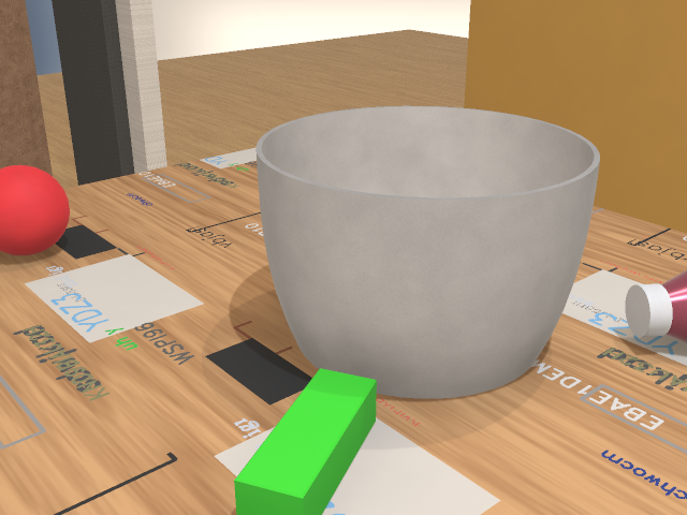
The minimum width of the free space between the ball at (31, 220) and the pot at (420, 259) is 18 cm.
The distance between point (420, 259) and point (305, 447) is 10 cm.
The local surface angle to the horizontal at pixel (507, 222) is 90°.
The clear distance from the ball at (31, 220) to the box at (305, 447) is 27 cm.
